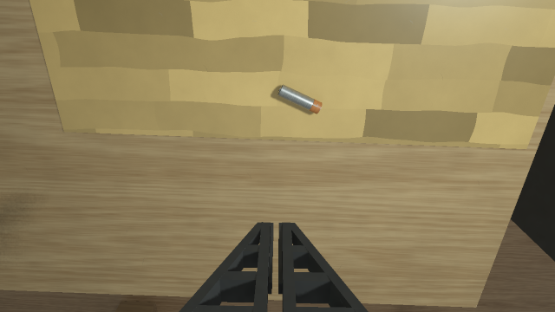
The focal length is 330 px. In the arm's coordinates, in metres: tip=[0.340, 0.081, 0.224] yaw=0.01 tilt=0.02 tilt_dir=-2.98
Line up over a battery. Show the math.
Battery: pixel (299, 99)
Where the gripper would land: (284, 71)
Offset right in the picture: about 0.018 m
Offset up in the picture: about -0.027 m
Picture right, in the arm's axes = (cos(yaw), sin(yaw)) = (cos(0.01), sin(0.01)) = (1.000, 0.010)
Picture up, in the arm's axes = (-sin(yaw), cos(yaw)) = (-0.010, 1.000)
Move = offset right * picture right + offset up * picture up = 0.018 * (1.000, 0.010) + (-0.027) * (-0.010, 1.000) = (0.018, -0.027) m
Goal = tip + move = (0.340, 0.081) + (0.018, -0.027) = (0.358, 0.054) m
Distance to move = sqrt(0.018^2 + (-0.027)^2) = 0.032 m
Lined up to begin with (within 0.02 m)? 0.032 >= 0.02, so no
